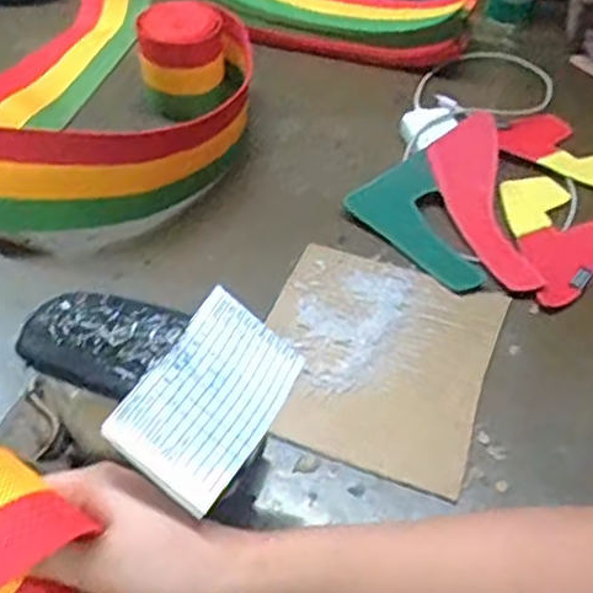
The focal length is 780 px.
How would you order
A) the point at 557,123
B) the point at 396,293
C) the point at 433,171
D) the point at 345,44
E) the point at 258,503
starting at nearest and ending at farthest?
the point at 258,503, the point at 396,293, the point at 433,171, the point at 557,123, the point at 345,44

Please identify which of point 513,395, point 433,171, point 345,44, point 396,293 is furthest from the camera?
point 345,44

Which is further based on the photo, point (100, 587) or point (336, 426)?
point (336, 426)

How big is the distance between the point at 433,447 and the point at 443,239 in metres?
0.190

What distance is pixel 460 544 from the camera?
369 millimetres

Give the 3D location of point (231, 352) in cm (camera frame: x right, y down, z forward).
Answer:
(-3.2, 2.7, 38.7)

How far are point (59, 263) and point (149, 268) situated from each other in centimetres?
6.8

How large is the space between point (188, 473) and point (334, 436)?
15.2 cm

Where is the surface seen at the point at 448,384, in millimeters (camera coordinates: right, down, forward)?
(102, 59, 526)

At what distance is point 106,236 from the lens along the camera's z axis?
60.8 cm

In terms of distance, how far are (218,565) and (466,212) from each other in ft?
1.248

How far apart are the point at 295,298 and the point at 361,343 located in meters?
0.062

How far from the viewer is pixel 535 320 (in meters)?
0.563

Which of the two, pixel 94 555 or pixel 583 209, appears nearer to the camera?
pixel 94 555

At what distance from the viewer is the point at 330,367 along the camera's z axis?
1.755 ft

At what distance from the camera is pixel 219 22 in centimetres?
70.0

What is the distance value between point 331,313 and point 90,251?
193mm

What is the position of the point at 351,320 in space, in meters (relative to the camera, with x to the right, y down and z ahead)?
(0.039, 0.017, 0.563)

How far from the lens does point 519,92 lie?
0.805 metres

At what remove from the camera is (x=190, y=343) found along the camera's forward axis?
0.376 meters

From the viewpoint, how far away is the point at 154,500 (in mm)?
368

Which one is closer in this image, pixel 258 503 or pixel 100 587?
pixel 100 587

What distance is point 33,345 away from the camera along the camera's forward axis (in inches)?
15.44
